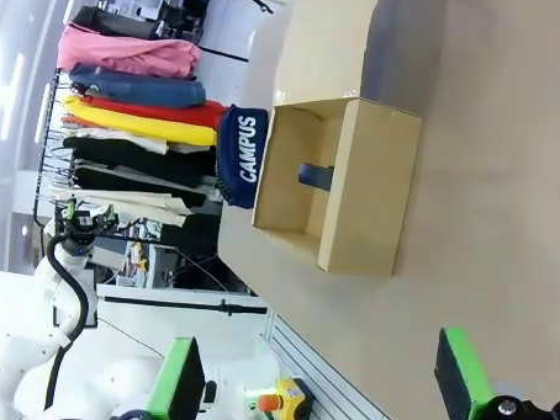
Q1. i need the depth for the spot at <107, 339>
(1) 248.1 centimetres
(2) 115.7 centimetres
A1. 2

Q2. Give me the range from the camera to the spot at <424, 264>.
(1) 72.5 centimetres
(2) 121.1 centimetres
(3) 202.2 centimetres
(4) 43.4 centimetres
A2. 4

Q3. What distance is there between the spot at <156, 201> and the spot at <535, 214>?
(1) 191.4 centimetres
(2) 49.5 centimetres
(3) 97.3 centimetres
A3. 1

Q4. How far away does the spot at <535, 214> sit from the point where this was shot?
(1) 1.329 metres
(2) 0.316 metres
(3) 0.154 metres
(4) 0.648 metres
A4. 2

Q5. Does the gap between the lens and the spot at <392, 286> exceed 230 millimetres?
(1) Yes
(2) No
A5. 1

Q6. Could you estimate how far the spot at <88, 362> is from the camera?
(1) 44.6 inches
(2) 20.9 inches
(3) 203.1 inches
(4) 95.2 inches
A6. 1

